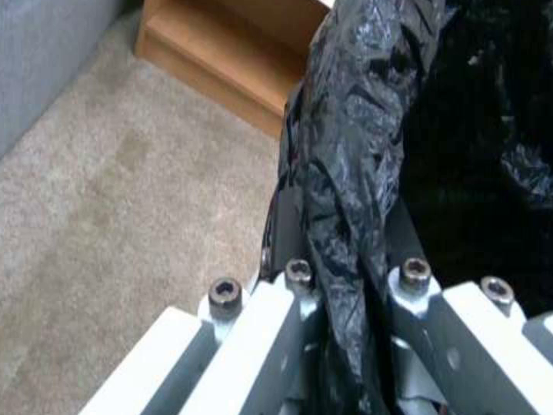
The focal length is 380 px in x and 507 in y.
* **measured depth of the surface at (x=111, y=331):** 49.6 centimetres
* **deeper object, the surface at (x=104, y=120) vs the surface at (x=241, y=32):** The surface at (x=241, y=32)
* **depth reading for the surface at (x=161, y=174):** 68.3 centimetres
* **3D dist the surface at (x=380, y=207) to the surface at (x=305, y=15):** 102.9 centimetres
